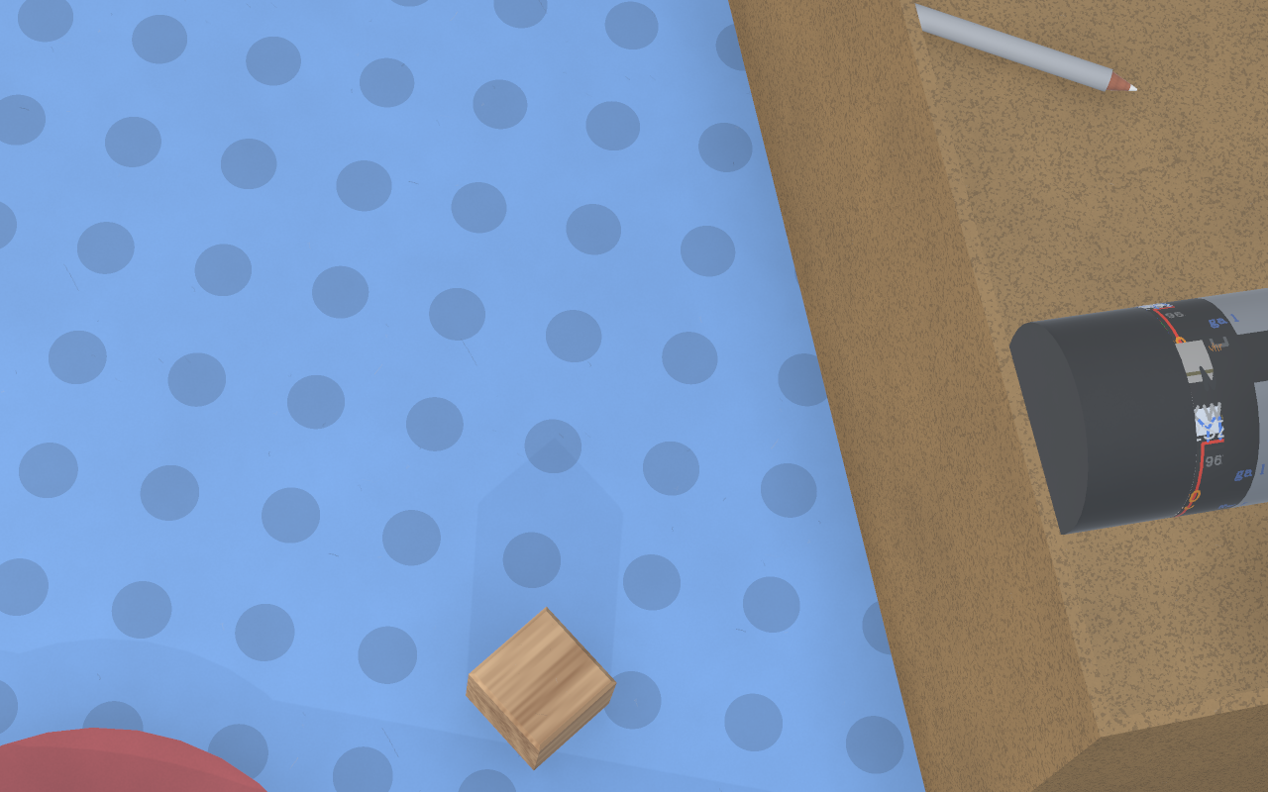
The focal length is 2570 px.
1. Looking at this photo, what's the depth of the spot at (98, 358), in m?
approximately 0.976 m
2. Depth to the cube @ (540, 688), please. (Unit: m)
approximately 0.911 m
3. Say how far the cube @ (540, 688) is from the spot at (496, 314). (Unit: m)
approximately 0.162 m
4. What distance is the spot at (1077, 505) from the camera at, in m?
approximately 0.885 m
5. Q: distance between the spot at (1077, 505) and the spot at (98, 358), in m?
approximately 0.371 m
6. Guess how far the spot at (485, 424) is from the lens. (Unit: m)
approximately 0.982 m
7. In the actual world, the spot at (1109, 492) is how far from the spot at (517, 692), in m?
approximately 0.219 m
